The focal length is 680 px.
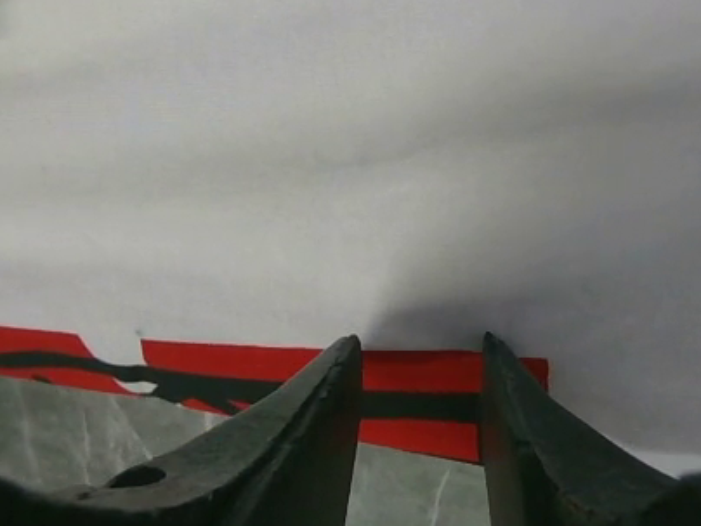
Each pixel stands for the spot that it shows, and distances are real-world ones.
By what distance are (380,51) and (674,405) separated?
9.1 cm

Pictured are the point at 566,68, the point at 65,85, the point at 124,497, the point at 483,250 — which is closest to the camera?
the point at 124,497

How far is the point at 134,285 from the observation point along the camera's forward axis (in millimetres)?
195

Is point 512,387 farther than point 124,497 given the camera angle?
Yes

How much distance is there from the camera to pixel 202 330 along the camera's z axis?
0.633 ft

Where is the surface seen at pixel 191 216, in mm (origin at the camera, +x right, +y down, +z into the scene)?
(-37, -11, 169)

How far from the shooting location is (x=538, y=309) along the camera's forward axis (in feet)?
0.446

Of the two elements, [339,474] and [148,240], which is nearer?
[339,474]

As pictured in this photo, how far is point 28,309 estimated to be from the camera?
22.6 centimetres

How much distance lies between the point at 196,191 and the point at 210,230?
0.033 feet

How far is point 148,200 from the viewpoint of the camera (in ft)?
0.567

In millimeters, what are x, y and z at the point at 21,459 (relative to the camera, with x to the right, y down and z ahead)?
(-139, 84, 309)

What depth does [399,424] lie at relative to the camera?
17.4 cm

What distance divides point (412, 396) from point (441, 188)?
5.9 centimetres

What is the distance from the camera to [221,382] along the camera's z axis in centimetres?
20.2

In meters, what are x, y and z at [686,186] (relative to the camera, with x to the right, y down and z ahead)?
(0.056, -0.013, 0.108)

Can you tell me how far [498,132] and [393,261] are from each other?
40 mm

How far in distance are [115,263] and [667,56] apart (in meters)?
0.149

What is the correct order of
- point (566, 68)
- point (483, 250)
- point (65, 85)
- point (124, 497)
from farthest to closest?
point (65, 85)
point (483, 250)
point (566, 68)
point (124, 497)

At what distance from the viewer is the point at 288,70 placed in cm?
13.3

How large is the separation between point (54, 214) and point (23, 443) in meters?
0.147

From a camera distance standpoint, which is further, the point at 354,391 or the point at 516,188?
the point at 354,391

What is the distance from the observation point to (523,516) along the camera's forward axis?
74 millimetres
